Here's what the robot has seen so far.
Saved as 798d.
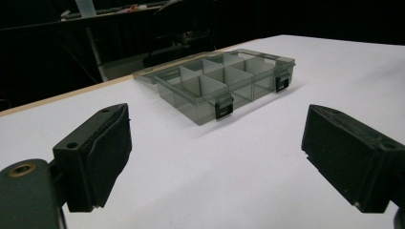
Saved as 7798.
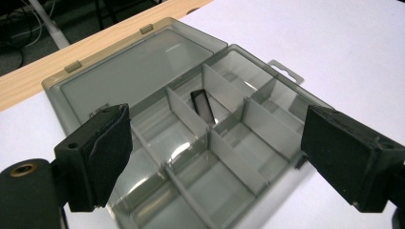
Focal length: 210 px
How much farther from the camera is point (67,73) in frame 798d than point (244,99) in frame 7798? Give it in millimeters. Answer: 1323mm
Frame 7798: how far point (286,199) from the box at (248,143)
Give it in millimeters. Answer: 61mm
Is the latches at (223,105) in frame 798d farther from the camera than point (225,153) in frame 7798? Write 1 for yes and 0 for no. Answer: 1
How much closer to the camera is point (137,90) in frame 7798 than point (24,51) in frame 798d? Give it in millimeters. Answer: 1089mm
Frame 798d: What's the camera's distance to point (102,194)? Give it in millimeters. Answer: 71mm
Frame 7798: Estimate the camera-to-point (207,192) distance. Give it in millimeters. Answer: 186mm
